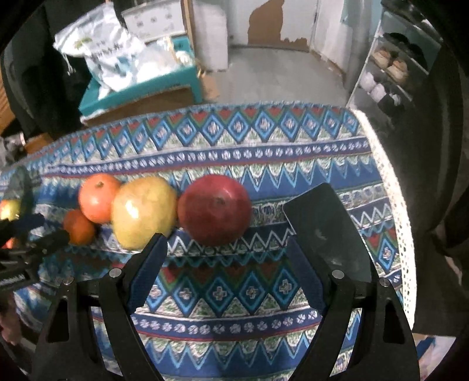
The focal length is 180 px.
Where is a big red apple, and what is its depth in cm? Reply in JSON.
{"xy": [214, 209], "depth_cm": 14.7}
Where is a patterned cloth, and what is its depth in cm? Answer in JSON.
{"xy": [228, 311], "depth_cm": 15.6}
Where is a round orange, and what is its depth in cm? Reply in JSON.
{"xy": [98, 191], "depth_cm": 16.3}
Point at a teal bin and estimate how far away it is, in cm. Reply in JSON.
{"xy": [186, 76], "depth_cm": 37.7}
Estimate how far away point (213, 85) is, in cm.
53.2
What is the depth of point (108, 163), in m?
0.233
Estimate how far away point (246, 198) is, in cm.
16.2
